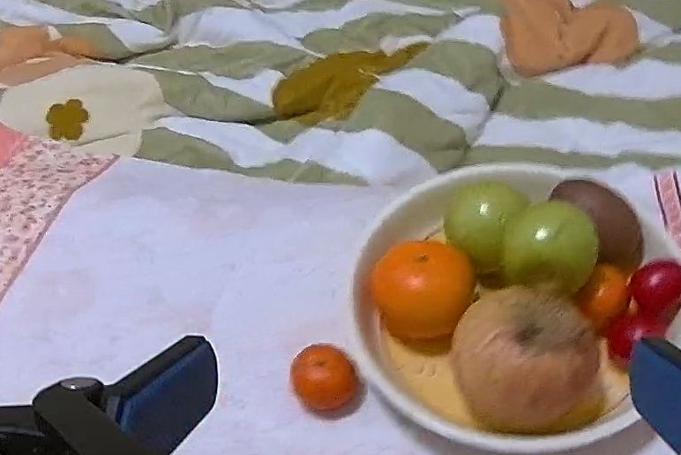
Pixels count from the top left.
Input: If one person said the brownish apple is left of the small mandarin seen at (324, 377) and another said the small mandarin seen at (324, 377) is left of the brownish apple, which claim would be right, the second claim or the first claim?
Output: the second claim
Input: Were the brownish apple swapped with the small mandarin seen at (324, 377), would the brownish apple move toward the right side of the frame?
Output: no
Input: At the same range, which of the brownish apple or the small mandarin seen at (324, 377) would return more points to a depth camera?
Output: the brownish apple
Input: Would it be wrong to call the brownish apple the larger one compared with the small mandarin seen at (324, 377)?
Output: no
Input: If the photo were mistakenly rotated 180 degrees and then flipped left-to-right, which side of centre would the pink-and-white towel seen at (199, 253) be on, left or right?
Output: left
